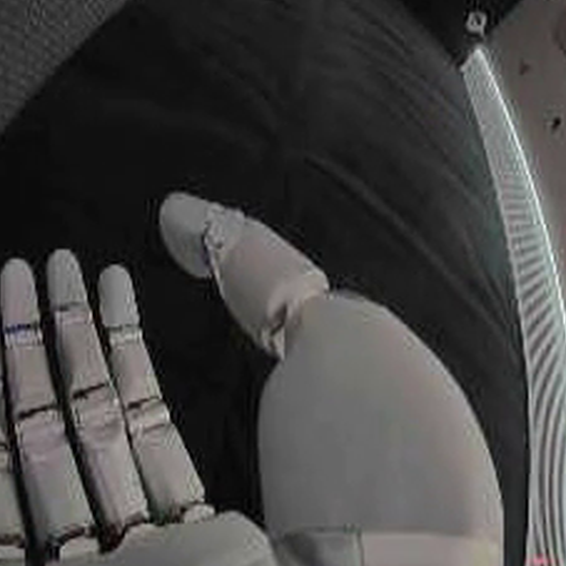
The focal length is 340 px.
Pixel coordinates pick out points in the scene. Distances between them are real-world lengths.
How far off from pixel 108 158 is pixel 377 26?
1.59m

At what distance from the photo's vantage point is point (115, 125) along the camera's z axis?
0.72 m

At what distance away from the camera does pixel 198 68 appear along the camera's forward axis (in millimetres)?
909

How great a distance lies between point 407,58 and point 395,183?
2.927ft

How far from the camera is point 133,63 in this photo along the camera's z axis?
806mm

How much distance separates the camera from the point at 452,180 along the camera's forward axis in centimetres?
145.3

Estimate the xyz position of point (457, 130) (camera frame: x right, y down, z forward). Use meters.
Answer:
(0.963, -0.662, 1.688)

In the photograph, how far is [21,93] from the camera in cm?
23.3

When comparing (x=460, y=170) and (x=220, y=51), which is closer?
(x=220, y=51)

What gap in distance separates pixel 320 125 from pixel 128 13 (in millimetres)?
669

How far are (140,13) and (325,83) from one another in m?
0.67

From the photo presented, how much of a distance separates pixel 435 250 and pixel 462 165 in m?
0.63

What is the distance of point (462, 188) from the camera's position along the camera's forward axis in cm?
148.5

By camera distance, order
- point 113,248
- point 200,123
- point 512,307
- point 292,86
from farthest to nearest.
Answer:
1. point 512,307
2. point 292,86
3. point 200,123
4. point 113,248

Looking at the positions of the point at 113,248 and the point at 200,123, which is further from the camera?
the point at 200,123

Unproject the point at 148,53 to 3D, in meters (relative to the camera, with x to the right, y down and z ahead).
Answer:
(-0.360, -0.539, 0.841)

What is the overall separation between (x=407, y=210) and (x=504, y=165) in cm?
100.1

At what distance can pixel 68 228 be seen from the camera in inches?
22.50

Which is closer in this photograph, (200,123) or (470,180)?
(200,123)

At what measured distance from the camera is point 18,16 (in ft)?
0.59

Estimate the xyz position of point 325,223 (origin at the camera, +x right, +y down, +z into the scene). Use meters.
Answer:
(0.120, -0.134, 0.953)

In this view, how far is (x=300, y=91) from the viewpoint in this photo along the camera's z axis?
3.605 ft

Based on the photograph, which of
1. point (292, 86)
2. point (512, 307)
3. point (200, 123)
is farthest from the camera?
point (512, 307)
